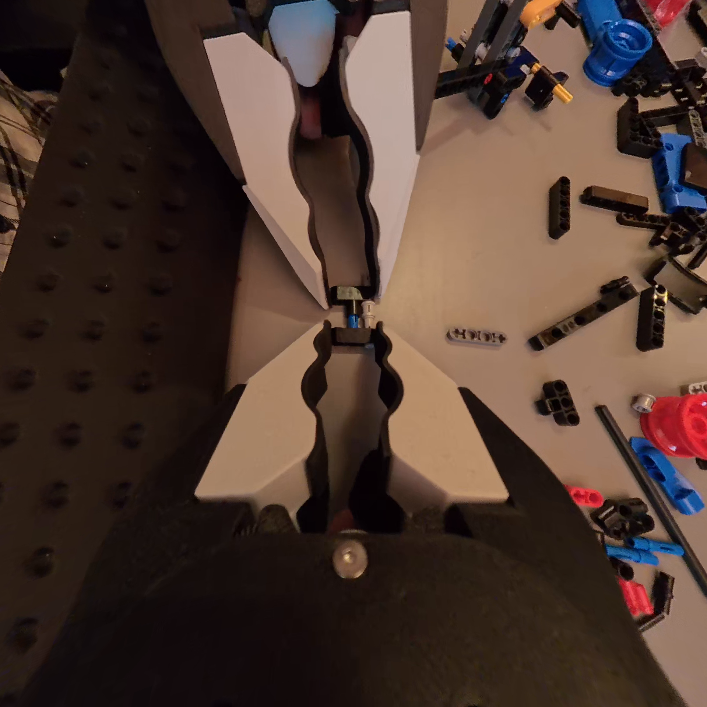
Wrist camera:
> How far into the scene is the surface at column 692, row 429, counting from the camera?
14.2 centimeters.
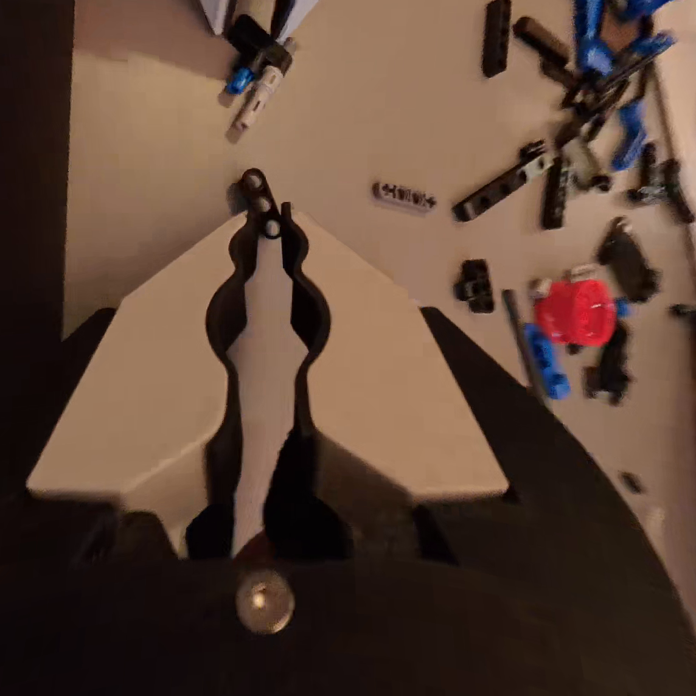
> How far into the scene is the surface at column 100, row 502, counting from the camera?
6.2 centimeters.
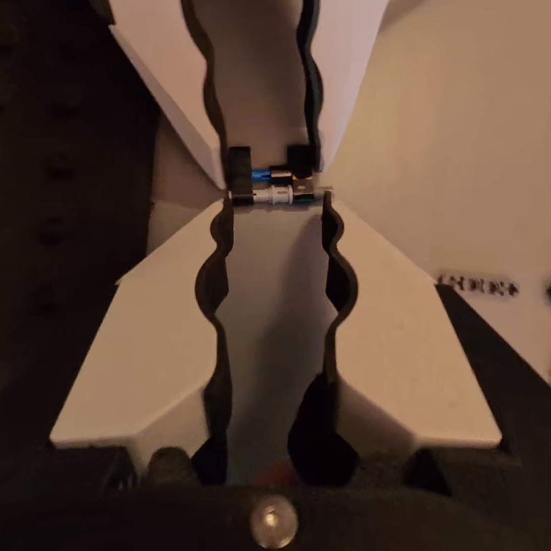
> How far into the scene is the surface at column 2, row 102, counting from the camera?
13.1 centimeters.
